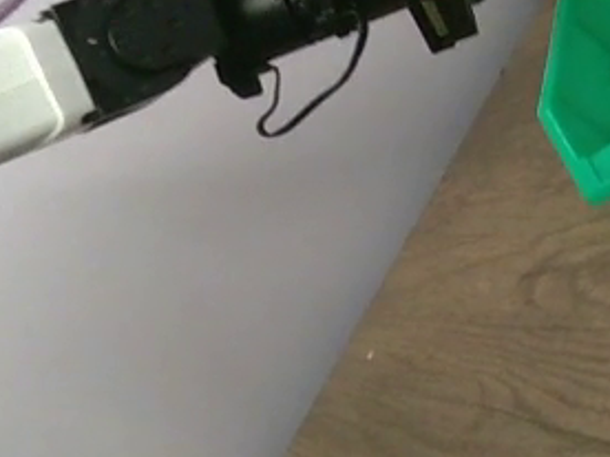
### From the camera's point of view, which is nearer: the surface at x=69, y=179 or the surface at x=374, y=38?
the surface at x=69, y=179

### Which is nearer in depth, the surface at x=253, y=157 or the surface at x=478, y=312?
the surface at x=478, y=312

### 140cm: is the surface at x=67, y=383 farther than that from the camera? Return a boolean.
false

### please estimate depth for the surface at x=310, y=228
about 82.3cm

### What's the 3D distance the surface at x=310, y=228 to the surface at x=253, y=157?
about 8.7cm

